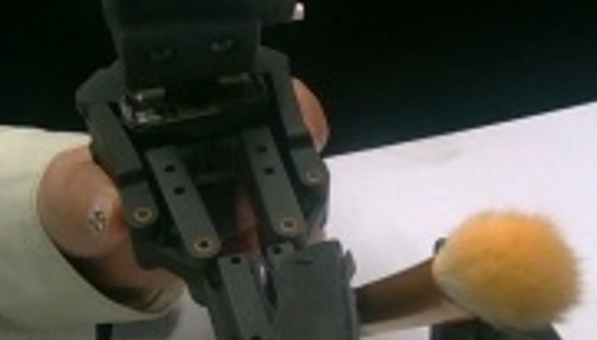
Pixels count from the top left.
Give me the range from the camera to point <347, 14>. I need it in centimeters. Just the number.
98.7
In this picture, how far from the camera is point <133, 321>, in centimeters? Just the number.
36.9
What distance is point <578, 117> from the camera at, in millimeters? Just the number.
542
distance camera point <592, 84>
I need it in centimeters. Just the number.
108.5
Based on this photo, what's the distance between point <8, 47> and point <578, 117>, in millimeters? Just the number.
792
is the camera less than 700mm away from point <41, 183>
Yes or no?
yes
